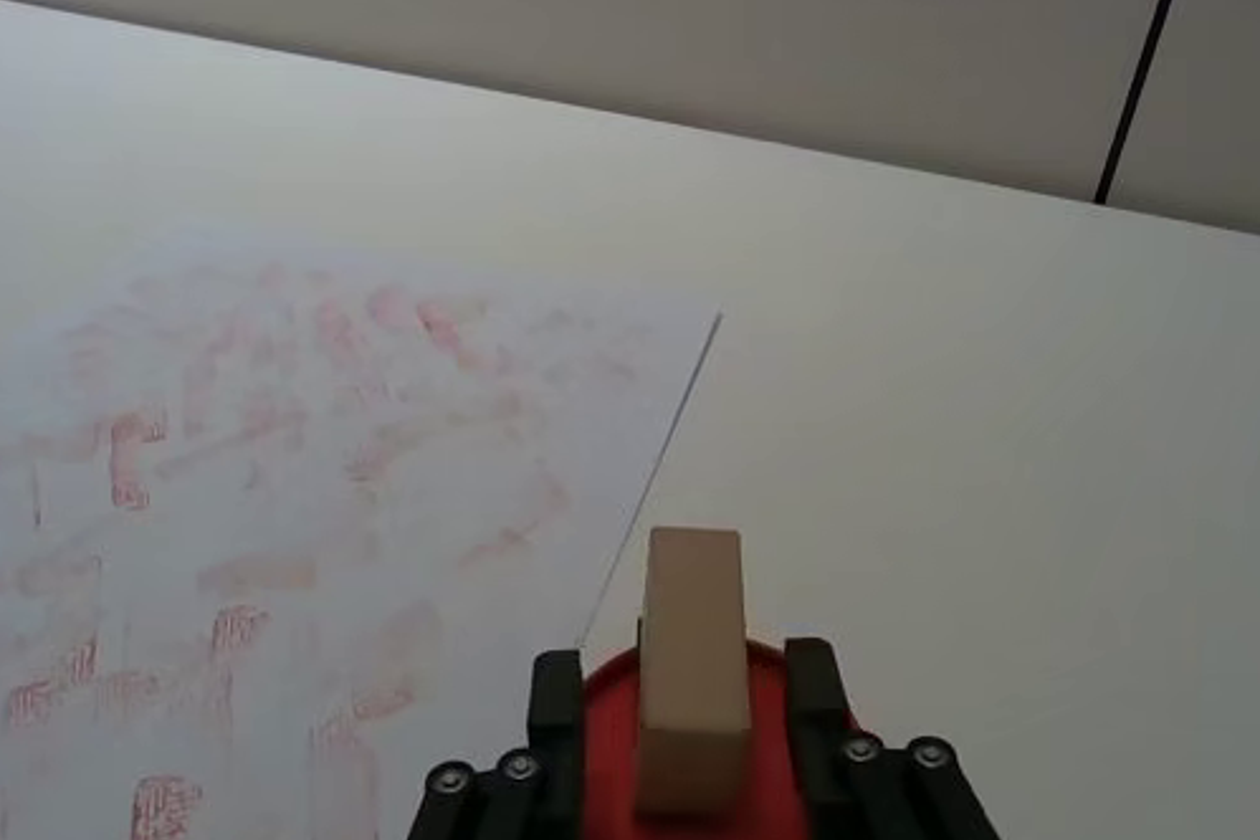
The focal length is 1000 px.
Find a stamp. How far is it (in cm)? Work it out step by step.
Location: (689, 664)
Endpoints: (692, 816), (696, 530)
Size in pixels = √((696 − 692)² + (816 − 530)²) = 286 px
True size ≈ 4.8 cm
Depth = focal length × true size ÷ size in pixels = 1000 × 4.8 ÷ 286 = 16.8 cm
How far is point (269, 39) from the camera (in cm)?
53.2
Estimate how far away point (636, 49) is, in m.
0.474
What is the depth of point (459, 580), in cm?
24.3
